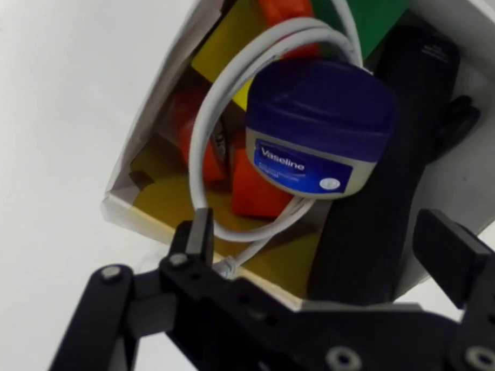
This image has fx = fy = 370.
Tell me how wide the Vaseline jar near 320,128 is. I need it in millimetres. Leave out the unit. Answer: 67
Depth estimate for the Vaseline jar near 320,128, please. I need it in millimetres. Leave out the unit. Answer: 166
